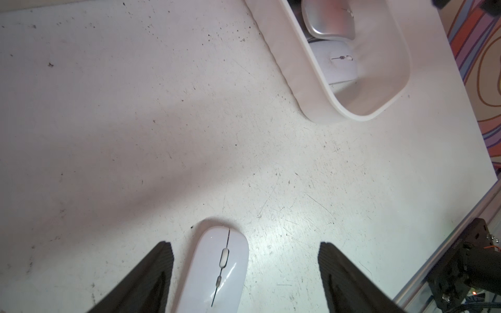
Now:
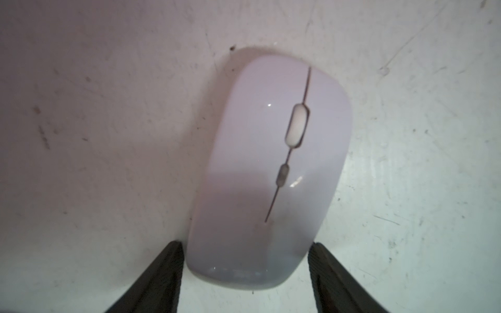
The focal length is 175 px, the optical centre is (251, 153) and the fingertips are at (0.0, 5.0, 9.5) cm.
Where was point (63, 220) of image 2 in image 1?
out of view
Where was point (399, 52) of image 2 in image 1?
[263, 207]
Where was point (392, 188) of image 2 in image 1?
[281, 266]
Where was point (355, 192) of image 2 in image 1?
[263, 275]
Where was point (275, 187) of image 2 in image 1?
[215, 287]
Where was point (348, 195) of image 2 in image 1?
[260, 277]
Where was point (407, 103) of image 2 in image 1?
[273, 225]
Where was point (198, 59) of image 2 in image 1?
[176, 236]
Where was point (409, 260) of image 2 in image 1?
[305, 305]
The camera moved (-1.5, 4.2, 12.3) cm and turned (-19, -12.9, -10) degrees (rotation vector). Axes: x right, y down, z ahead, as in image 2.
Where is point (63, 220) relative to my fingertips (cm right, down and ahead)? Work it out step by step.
Same point in image 1: out of view, so can't triangulate
Depth by eye ≈ 8.8 cm
Right of the camera ≈ -9.4 cm
Down from the camera ≈ 3.2 cm
Offset = (right, down, depth) − fingertips = (-9.4, 3.2, 8.8) − (0.0, 5.0, 9.5) = (-9.4, -1.8, -0.7) cm
Between the fingers? no
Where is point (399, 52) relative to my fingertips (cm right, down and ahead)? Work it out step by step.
Same point in image 1: (263, 207)
Lens distortion: small
Without the rotation = (263, 207) rotated by (19, 12.9, 10) degrees = (298, 153)
Parallax in x = 298 − 399 = -101 px
Pixels from centre = 298 − 251 = 47 px
Depth = (focal length × move right − pixels from centre × move ahead) / parallax = (175 × (-1.5) − 47 × 12.3) / (-101) = (-262.5 − 578.1) / (-101) = -840.6 / (-101) = 8.3 cm
Right of the camera ≈ 7.1 cm
Down from the camera ≈ -4.5 cm
Offset = (right, down, depth) − fingertips = (7.1, -4.5, 8.3) − (0.0, 5.0, 9.5) = (7.1, -9.5, -1.2) cm
Between the fingers? no
